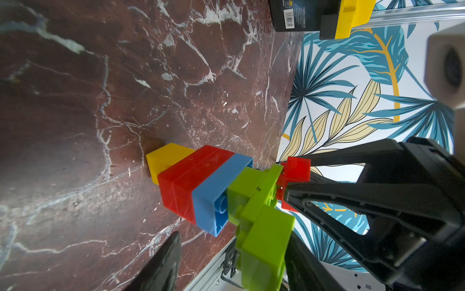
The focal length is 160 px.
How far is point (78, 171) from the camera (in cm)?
12.2
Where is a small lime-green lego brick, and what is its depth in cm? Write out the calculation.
Pixel: (262, 250)
Endpoints: (242, 244), (284, 253)
Size in the image = √((284 − 242)² + (253 − 244)²) = 43 px
Physical size ≈ 2.1 cm
Depth = focal length × physical size ÷ size in the image = 160 × 2.1 ÷ 43 = 7.8 cm
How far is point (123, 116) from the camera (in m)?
0.141
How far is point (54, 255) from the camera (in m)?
0.120
